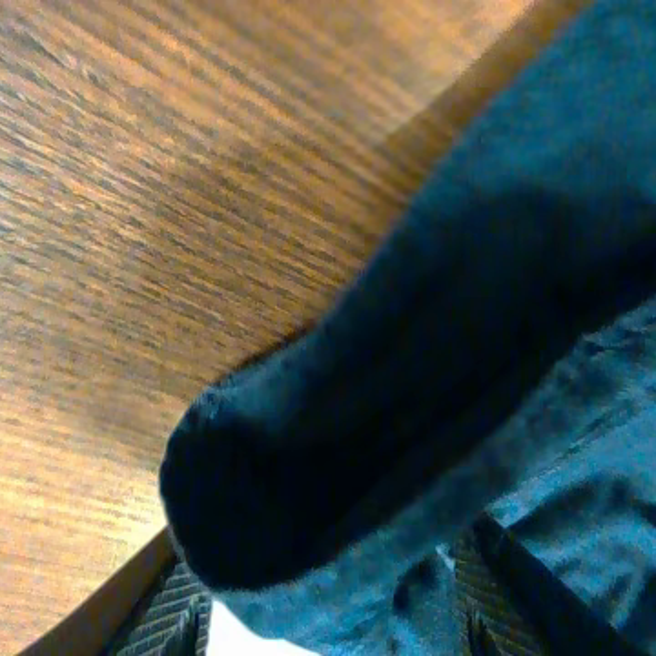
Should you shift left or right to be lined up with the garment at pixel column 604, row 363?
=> Right
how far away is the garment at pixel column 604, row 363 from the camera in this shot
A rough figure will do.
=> 85 mm
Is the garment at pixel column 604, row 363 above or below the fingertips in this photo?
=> Above
